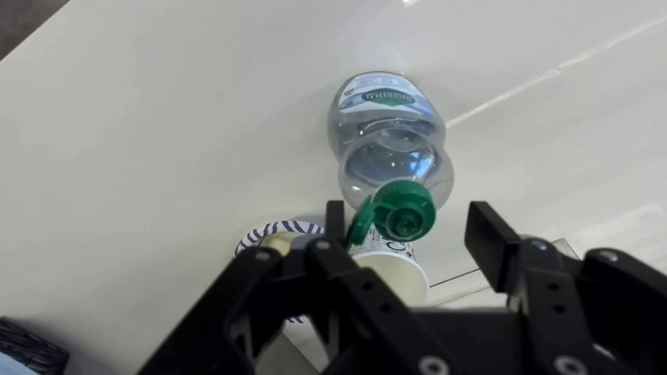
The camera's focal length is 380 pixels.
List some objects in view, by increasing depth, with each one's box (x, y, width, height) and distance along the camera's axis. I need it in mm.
1. clear plastic soap bottle: [328, 72, 126, 137], 223 mm
2. white paper cup: [349, 226, 80, 81], 319 mm
3. striped paper plate: [234, 220, 90, 36], 418 mm
4. black woven basket: [0, 317, 69, 58], 558 mm

